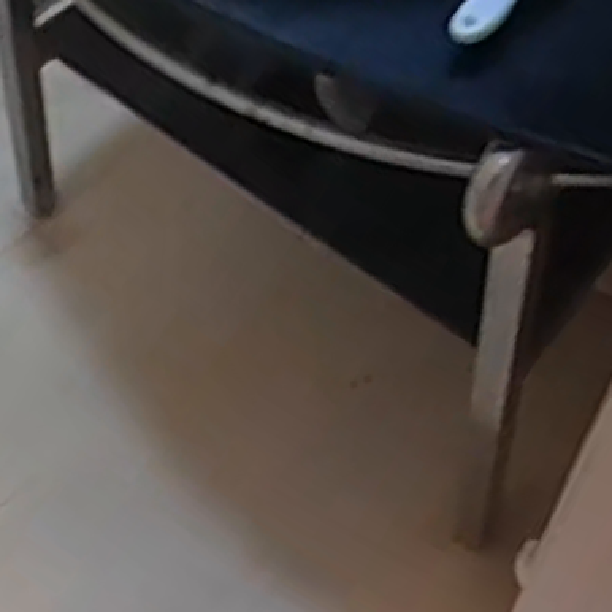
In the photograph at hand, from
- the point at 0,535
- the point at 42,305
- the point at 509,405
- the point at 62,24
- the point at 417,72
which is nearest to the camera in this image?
the point at 417,72

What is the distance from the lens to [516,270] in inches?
42.77

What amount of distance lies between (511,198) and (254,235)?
2.205 ft

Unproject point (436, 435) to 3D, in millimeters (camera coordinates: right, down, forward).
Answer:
(198, 195, 1834)

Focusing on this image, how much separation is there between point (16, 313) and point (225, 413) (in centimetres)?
36.8

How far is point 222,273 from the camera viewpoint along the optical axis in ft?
5.652

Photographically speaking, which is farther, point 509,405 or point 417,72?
point 509,405

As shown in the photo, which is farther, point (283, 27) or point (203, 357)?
point (203, 357)

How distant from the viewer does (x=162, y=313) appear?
1.801m

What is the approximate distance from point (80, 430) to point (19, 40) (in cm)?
54.9

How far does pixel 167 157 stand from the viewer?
5.072 feet

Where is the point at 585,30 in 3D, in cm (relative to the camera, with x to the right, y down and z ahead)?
(21.1, -20.7, 91.2)

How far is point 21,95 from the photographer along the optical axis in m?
1.561

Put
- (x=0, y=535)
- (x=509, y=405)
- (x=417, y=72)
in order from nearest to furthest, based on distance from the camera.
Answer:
1. (x=417, y=72)
2. (x=509, y=405)
3. (x=0, y=535)

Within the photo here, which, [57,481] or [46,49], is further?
[57,481]

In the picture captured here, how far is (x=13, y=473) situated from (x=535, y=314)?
81.9cm

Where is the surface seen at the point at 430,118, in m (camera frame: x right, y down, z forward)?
(0.095, -0.144, 0.929)

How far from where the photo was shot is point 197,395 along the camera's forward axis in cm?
189.4

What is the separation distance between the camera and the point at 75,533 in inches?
63.25

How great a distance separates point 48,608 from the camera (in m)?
1.548

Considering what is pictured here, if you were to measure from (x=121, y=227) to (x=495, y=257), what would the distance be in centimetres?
75.1

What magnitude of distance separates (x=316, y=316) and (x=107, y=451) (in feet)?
1.147

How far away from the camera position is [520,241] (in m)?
1.039
